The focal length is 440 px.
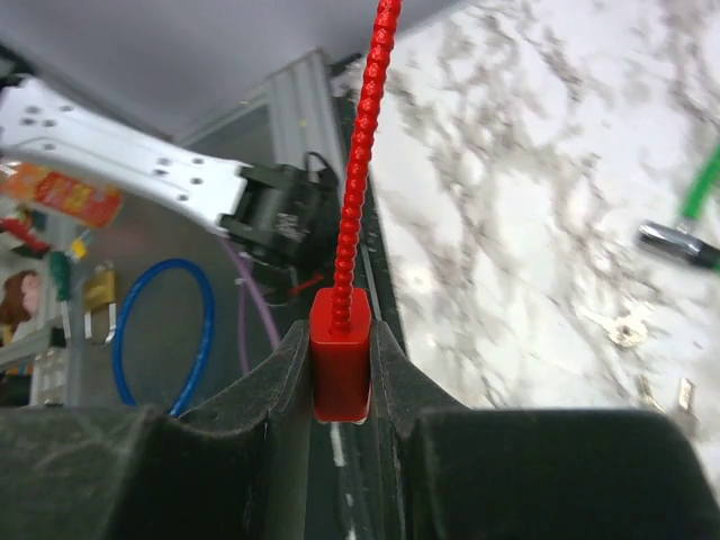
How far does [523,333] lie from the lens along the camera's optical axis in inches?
15.60

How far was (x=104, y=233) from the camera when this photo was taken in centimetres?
70.5

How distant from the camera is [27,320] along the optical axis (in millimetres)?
1622

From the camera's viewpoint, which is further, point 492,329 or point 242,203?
point 492,329

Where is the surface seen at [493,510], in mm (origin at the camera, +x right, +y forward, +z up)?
(9, 29, -16)

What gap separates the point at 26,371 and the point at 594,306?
82.9cm

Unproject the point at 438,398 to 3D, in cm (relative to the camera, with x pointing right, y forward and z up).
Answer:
(1.4, 8.3, -2.4)

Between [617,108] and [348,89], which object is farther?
[348,89]

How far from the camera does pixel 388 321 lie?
46.5 centimetres

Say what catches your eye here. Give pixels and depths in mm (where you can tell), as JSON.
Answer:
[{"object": "thin green cable", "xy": [700, 182]}, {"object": "small red block", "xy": [340, 360], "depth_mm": 123}, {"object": "red cord", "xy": [358, 169]}]

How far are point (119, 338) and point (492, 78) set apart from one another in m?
0.586

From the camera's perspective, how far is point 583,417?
0.033m

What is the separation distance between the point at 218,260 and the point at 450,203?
310 mm

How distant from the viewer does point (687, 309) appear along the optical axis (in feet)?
1.139

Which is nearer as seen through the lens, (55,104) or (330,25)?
(55,104)

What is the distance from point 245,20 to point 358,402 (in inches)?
22.38

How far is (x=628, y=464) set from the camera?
0.031 meters

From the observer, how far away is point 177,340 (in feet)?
1.889
